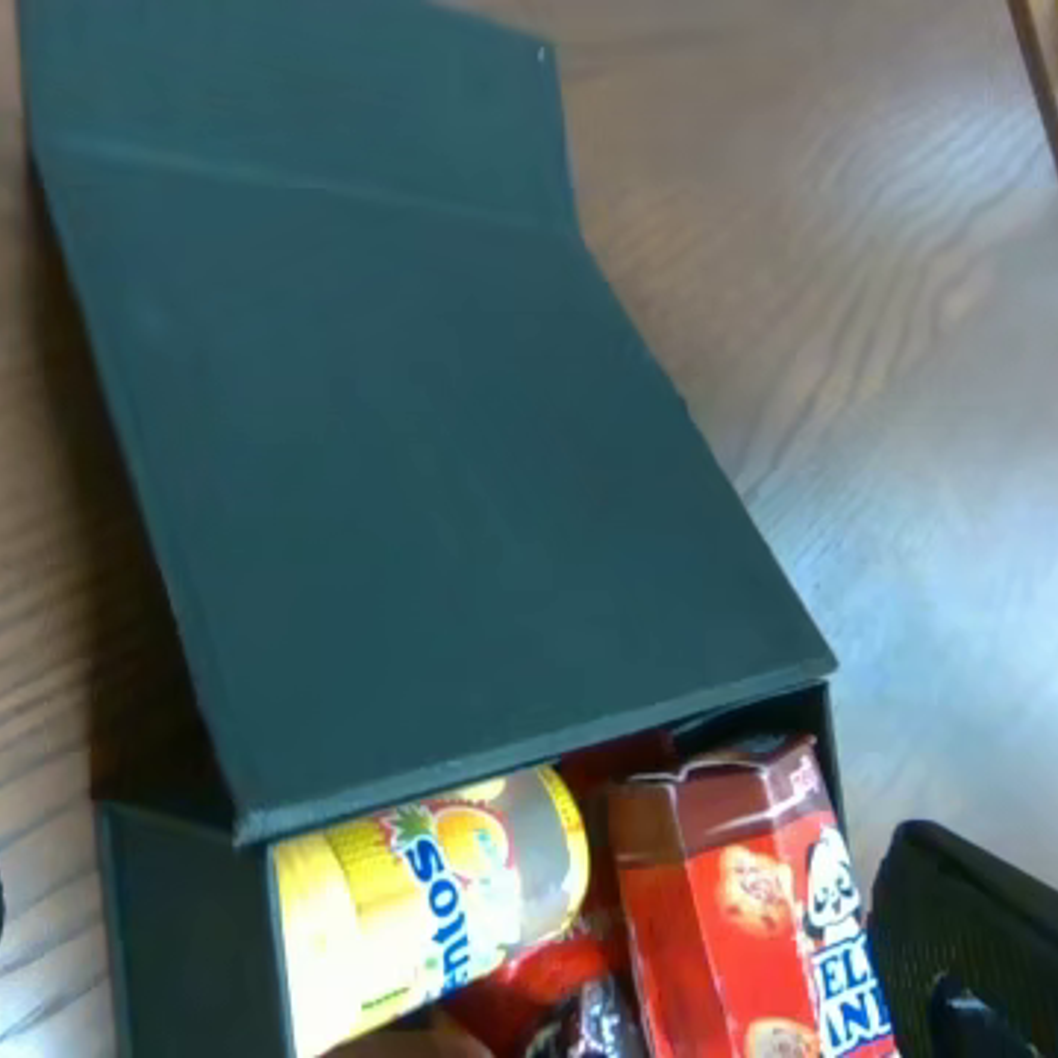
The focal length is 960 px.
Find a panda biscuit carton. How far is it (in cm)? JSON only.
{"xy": [745, 906], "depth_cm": 23.6}
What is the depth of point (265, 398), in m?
0.223
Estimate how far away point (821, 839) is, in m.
0.252
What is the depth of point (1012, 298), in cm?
61.5
